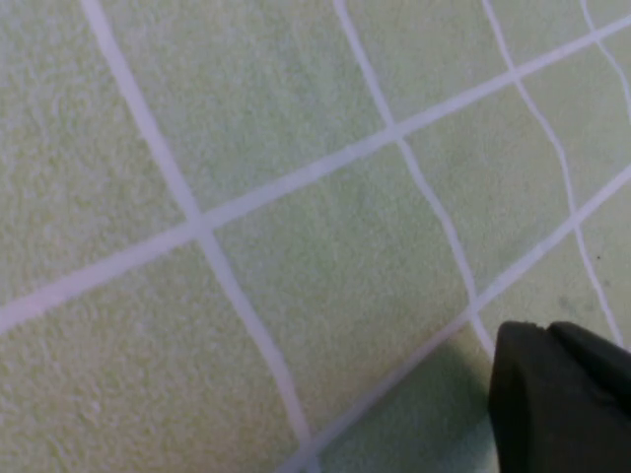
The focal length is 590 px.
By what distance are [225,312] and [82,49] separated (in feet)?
0.136

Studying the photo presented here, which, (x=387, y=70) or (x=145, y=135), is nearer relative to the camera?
(x=145, y=135)

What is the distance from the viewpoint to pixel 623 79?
0.174 meters

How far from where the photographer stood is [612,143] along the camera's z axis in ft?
0.539

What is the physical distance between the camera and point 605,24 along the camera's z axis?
0.174m

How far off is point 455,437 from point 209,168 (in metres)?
0.066

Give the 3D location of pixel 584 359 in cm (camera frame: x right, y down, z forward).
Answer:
(4.4, 1.8, 9.6)

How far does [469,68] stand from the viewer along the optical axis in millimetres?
132

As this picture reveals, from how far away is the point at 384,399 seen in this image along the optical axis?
10.2 centimetres

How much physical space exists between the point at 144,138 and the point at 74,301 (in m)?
0.025

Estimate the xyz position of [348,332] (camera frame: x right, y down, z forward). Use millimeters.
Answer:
(6, 15, 99)

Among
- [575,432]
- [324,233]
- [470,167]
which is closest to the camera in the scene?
[575,432]

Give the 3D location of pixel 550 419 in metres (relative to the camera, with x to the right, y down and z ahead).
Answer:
(0.031, 0.023, 0.079)

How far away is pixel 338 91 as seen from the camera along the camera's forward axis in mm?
108

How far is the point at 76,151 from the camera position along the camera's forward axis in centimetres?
7.9

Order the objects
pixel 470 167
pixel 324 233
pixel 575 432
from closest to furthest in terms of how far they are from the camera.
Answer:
pixel 575 432, pixel 324 233, pixel 470 167

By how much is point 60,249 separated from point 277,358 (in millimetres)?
34

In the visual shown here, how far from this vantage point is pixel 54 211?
0.249 ft

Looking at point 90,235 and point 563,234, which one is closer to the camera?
point 90,235

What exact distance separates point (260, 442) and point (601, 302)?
0.335 feet

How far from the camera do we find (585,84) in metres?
0.161

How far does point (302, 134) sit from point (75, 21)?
1.49 inches

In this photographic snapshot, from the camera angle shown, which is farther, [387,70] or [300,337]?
[387,70]
